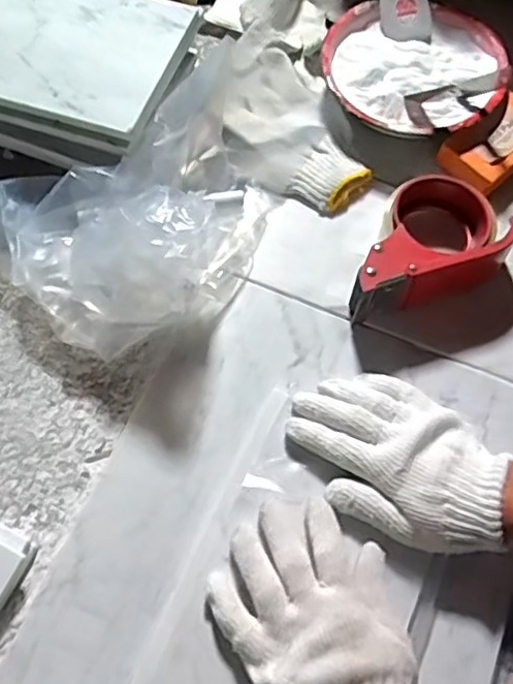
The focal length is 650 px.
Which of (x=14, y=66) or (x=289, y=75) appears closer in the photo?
(x=14, y=66)

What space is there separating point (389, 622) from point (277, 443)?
14.4 centimetres

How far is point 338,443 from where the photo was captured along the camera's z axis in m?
0.48

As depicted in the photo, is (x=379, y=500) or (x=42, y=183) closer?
(x=379, y=500)

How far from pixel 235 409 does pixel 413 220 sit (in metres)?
0.23

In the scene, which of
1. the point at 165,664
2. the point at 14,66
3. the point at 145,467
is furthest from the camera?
the point at 14,66

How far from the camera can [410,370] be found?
52.9 cm

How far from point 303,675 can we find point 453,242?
0.35 m

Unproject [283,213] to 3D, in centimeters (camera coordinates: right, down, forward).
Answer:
(2.4, -11.7, 58.2)

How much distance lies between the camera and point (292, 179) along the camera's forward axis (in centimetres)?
58.5

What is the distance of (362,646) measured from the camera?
41.4 cm

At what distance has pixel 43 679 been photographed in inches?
18.24

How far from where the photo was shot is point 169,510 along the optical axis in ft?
1.61

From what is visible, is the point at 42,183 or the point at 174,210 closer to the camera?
the point at 174,210

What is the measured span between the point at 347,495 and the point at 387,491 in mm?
29

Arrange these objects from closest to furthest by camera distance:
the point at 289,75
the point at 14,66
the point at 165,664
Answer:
the point at 165,664, the point at 14,66, the point at 289,75

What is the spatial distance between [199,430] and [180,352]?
0.226 ft

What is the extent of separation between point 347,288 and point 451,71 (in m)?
0.23

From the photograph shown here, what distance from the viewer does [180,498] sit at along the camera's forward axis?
0.49m

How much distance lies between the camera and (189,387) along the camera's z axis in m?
0.54

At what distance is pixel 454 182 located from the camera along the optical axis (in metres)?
0.53

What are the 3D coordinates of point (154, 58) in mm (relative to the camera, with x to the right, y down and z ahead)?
(-88, -245, 544)

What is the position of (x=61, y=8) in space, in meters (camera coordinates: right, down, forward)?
(-0.180, -0.307, 0.576)
